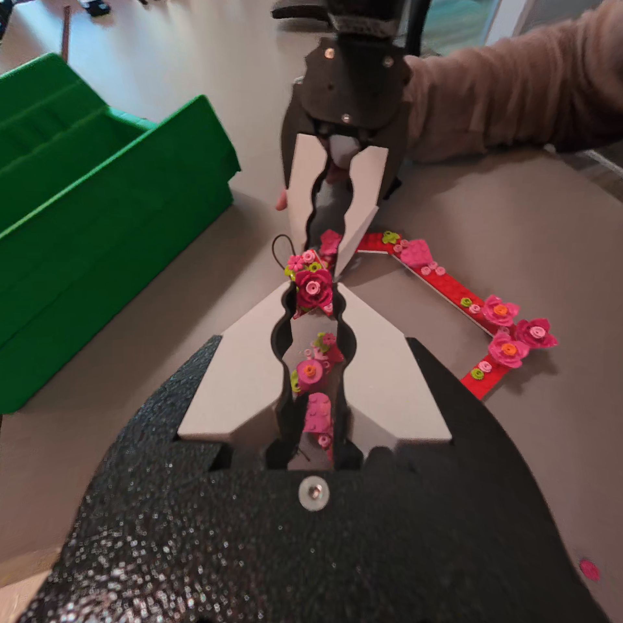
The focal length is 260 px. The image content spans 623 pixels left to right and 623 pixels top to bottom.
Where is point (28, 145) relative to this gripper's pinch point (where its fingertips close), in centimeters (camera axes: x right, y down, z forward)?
(-29.2, -15.6, 11.8)

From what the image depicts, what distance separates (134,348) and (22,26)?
119.6 centimetres

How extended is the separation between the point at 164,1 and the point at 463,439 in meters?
1.22

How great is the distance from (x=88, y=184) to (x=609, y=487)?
1.207ft

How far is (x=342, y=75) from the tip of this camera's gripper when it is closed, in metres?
0.15

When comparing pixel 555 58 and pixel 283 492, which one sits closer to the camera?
pixel 283 492

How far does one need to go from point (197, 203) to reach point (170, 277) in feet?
0.25

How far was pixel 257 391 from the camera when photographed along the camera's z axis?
74mm

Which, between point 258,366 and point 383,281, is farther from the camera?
point 383,281

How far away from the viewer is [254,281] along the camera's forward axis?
242 mm

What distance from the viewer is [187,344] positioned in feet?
0.72

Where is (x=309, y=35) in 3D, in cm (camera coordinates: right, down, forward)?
(-0.5, -59.4, 56.2)

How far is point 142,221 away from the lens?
8.24 inches

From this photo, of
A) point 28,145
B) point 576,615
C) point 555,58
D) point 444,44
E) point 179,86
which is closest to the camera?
point 576,615

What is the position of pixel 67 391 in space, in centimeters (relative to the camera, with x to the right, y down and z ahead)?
(-19.3, 6.4, 20.7)

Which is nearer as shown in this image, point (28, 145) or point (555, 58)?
point (555, 58)

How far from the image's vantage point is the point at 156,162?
0.20m

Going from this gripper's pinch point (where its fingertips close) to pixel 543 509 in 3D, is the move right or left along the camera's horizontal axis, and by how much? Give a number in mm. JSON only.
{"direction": "right", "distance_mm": 45}

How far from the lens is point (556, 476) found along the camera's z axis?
0.16m

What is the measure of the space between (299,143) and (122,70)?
63.4 centimetres

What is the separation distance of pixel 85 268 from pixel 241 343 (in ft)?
0.58

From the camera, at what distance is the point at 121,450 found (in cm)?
6.0

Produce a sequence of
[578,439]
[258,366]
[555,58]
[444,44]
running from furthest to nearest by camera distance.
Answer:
1. [444,44]
2. [555,58]
3. [578,439]
4. [258,366]

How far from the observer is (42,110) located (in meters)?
0.27

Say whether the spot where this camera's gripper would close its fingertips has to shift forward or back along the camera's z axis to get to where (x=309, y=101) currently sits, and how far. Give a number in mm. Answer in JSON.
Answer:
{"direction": "forward", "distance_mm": 37}

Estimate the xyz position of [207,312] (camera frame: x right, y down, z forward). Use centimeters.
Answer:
(-9.2, 0.1, 23.1)

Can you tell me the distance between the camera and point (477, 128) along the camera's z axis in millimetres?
264
